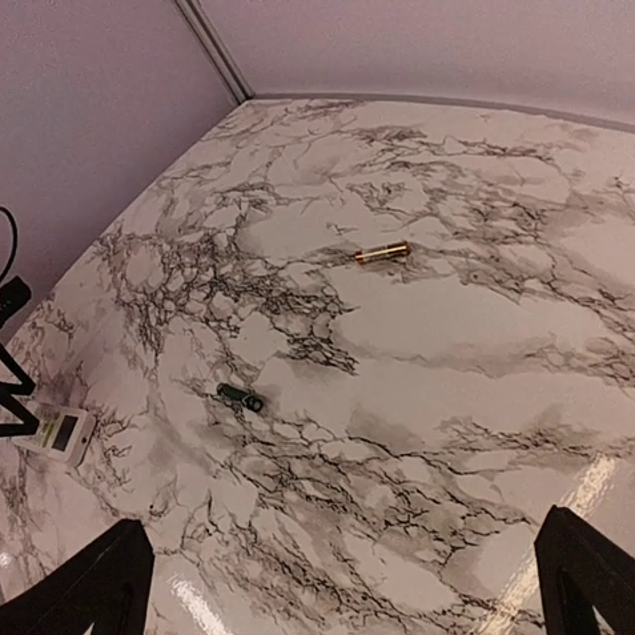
Prompt: What's the distance from the claw tips to the green battery @ (245, 398) in cm?
Response: About 24.0 cm

Prompt: my fingertips and the gold battery @ (390, 252): how far apart in cm?
Response: About 28.7 cm

